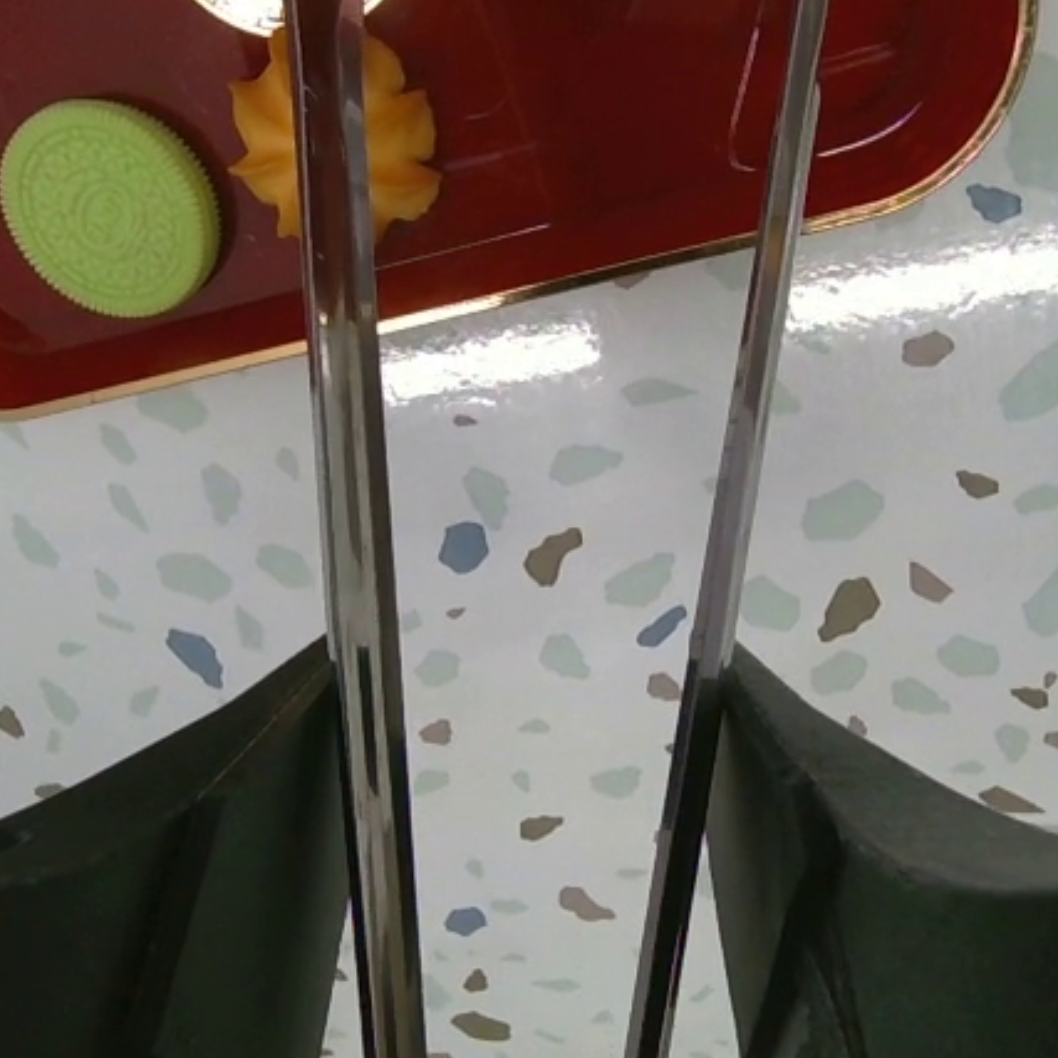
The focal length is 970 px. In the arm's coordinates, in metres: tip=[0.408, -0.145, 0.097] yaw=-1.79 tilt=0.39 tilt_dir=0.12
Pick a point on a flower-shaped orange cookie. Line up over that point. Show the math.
Flower-shaped orange cookie: pixel (402, 137)
Spot straight below the gripper: (593, 425)
Error right in the picture: about -0.036 m
Error up in the picture: about 0.063 m
Picture right, in the arm's axes = (cos(yaw), sin(yaw)) = (cos(-1.79), sin(-1.79)) = (-0.217, -0.976)
Picture up, in the arm's axes = (-sin(yaw), cos(yaw)) = (0.976, -0.217)
Move = error right * picture right + error up * picture up = -0.036 * (-0.217, -0.976) + 0.063 * (0.976, -0.217) = (0.069, 0.021) m
New position = tip + move = (0.408, -0.145) + (0.069, 0.021) = (0.477, -0.124) m
Distance to move = sqrt(0.069^2 + 0.021^2) = 0.072 m
Lined up to begin with (within 0.02 m)? 0.072 >= 0.02, so no
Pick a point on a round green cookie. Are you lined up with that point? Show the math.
Round green cookie: pixel (110, 201)
Spot straight below the gripper: (593, 425)
Error right in the picture: about -0.098 m
Error up in the picture: about 0.049 m
Picture right, in the arm's axes = (cos(yaw), sin(yaw)) = (cos(-1.79), sin(-1.79)) = (-0.217, -0.976)
Picture up, in the arm's axes = (-sin(yaw), cos(yaw)) = (0.976, -0.217)
Move = error right * picture right + error up * picture up = -0.098 * (-0.217, -0.976) + 0.049 * (0.976, -0.217) = (0.069, 0.085) m
New position = tip + move = (0.408, -0.145) + (0.069, 0.085) = (0.477, -0.060) m
Distance to move = sqrt(0.069^2 + 0.085^2) = 0.109 m
Lined up (within 0.02 m)? 0.109 >= 0.02, so no
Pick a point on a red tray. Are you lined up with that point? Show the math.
Red tray: pixel (588, 26)
Spot straight below the gripper: (593, 425)
Error right in the picture: about -0.001 m
Error up in the picture: about 0.083 m
Picture right, in the arm's axes = (cos(yaw), sin(yaw)) = (cos(-1.79), sin(-1.79)) = (-0.217, -0.976)
Picture up, in the arm's axes = (-sin(yaw), cos(yaw)) = (0.976, -0.217)
Move = error right * picture right + error up * picture up = -0.001 * (-0.217, -0.976) + 0.083 * (0.976, -0.217) = (0.081, -0.017) m
New position = tip + move = (0.408, -0.145) + (0.081, -0.017) = (0.489, -0.162) m
Distance to move = sqrt(0.081^2 + (-0.017)^2) = 0.083 m
Lined up (within 0.02 m)? 0.083 >= 0.02, so no
